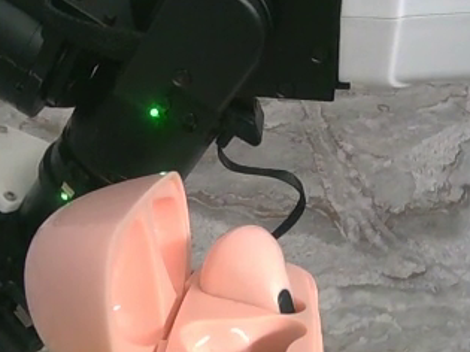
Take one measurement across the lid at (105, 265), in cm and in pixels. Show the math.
Real size ≈ 2.2 cm
Opposite edges: (34, 236), (180, 296)
Size in pixels = √((180 − 34)² + (296 − 236)²) = 158 px
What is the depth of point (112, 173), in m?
0.230
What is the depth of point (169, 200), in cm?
9.1
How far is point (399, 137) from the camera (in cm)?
57.3
